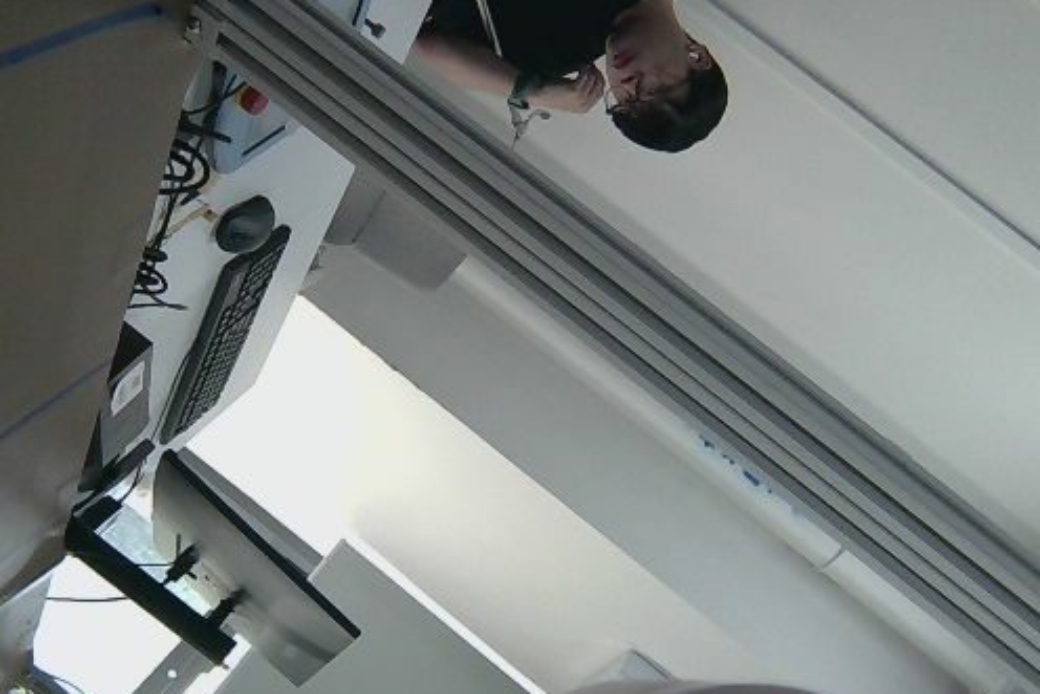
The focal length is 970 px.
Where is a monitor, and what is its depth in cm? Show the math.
Position in the image: (252, 565)
Edge pixels: (154, 488), (340, 651)
Size in the image = √((340 − 154)² + (651 − 488)²) = 247 px
True size ≈ 31.2 cm
Distance = focal length × true size ÷ size in the image = 970 × 31.2 ÷ 247 = 122.5 cm
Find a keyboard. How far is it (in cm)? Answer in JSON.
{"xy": [237, 277], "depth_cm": 141.5}
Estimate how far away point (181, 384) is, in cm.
155.6
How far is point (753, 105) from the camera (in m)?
2.400
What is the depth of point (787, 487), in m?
0.572
